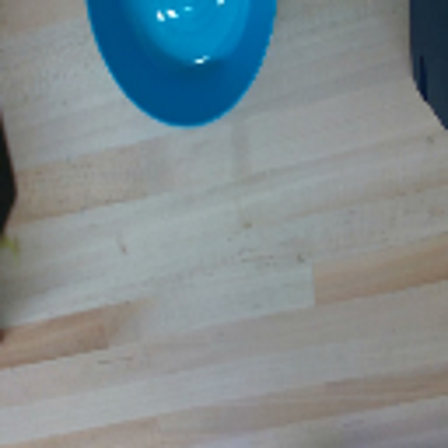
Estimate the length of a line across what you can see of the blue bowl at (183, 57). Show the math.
Real span ≈ 10.5 cm
Edges: (106, 63), (260, 63)
Span in pixels = 260 - 106 = 154 px
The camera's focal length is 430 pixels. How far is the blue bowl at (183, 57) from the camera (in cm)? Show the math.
Distance = focal length · real span / span in pixels = 430 · 10.5 / 154 = 29.3 cm
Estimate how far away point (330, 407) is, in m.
0.45
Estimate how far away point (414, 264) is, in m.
0.38
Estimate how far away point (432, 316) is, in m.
0.41
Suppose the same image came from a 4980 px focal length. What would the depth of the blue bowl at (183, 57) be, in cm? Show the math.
Distance = focal length · real span / span in pixels = 4980 · 10.5 / 154 = 339.5 cm
